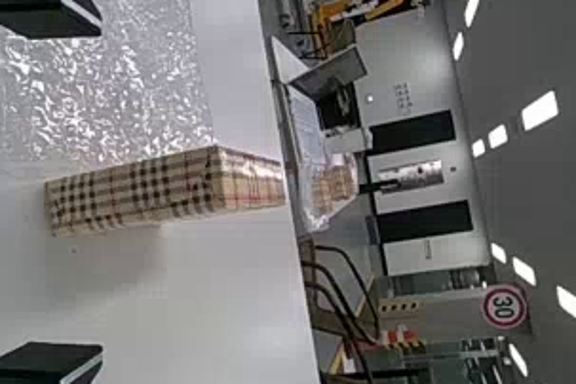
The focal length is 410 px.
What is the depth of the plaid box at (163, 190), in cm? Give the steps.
Real size: about 3.1 cm
Edges: (159, 159), (168, 219)
Size in the image = sqrt((168 - 159)^2 + (219 - 159)^2) = 61 px
Depth = focal length * real size / size in the image = 410 * 3.1 / 61 = 20.8 cm
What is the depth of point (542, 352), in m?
6.766
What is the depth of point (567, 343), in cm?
550.1
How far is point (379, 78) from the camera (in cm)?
1043.6
